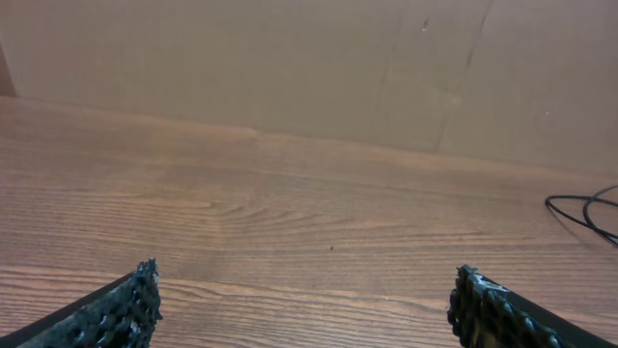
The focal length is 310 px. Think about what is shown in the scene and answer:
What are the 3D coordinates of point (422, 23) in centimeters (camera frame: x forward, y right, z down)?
(53.7, 19.4, -26.0)

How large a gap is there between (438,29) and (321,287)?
0.48 meters

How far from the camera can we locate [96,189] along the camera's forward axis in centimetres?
38.3

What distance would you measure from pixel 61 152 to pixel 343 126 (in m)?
0.46

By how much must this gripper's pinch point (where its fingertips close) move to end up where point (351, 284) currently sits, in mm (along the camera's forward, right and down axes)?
(219, 42, 77)

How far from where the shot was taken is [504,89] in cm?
59.6

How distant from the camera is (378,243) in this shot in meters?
0.38

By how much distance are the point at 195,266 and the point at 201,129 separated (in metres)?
0.33

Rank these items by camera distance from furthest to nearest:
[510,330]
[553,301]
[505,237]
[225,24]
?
[225,24]
[505,237]
[553,301]
[510,330]

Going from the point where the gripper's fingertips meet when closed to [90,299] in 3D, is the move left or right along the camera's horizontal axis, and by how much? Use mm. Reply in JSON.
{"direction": "left", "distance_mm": 50}

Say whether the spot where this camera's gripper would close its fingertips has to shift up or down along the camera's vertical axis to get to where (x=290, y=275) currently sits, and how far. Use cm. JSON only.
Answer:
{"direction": "down", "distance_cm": 6.7}

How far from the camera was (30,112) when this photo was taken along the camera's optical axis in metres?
0.53

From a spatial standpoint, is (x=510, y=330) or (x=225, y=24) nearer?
(x=510, y=330)

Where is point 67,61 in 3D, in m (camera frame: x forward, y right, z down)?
(0.547, -0.428, -0.200)

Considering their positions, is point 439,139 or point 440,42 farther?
point 439,139

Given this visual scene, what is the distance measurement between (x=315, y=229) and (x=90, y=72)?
50.4 cm

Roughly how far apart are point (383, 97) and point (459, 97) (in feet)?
0.48

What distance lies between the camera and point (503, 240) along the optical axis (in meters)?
0.42

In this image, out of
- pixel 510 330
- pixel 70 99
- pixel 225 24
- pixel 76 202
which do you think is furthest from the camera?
pixel 70 99

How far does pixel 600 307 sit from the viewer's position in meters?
0.34

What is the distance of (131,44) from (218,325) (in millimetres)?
505

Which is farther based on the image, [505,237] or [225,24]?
[225,24]

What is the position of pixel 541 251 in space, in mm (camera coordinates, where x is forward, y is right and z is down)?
(409, 305, 102)

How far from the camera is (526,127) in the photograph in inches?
24.99

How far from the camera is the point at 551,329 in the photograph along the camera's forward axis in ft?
0.20

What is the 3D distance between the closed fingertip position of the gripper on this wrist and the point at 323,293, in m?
0.22

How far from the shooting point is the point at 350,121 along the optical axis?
0.62 meters
